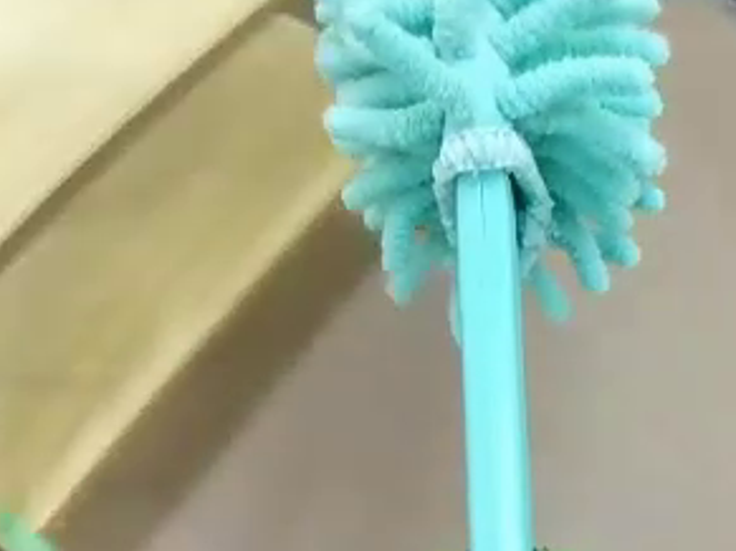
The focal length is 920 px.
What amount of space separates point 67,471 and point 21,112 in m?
0.20

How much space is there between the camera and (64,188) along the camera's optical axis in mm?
348

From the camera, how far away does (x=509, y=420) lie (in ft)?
0.44

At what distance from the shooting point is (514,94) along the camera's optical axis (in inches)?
5.88

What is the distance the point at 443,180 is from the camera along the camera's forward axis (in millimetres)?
150

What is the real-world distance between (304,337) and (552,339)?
0.615 ft

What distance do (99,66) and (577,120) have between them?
0.908 feet

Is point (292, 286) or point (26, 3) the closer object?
point (26, 3)

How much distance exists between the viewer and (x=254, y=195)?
565mm

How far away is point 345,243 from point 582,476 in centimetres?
26.4

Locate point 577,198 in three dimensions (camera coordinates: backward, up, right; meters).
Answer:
(-0.164, 0.014, 0.038)

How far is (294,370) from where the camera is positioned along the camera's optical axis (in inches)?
26.74

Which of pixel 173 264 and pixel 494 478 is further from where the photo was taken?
pixel 173 264

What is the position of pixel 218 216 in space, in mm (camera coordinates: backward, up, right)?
(-558, 37, -91)

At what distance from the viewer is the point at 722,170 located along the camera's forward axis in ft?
2.52

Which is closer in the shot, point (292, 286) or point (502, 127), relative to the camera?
point (502, 127)

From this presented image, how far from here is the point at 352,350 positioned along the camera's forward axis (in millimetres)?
686
